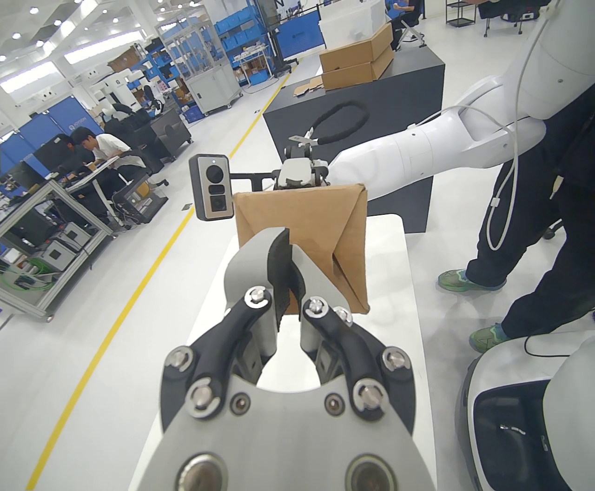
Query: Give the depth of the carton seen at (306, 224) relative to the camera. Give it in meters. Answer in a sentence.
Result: The estimated depth of the carton seen at (306, 224) from the camera is 0.135 m.
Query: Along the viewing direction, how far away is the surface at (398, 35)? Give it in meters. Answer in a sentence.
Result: The camera sees the surface at (398, 35) at a depth of 3.758 m.
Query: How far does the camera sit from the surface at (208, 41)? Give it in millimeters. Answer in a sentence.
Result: The camera is separated from the surface at (208, 41) by 4511 mm.
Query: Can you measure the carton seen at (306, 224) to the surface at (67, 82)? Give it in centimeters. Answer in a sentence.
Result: Measured in 3D, the distance from the carton seen at (306, 224) to the surface at (67, 82) is 741.9 cm.
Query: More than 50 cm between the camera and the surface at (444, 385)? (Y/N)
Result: Y.
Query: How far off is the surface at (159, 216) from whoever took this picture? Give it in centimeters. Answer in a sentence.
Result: The z-distance from the camera to the surface at (159, 216) is 274.2 cm.
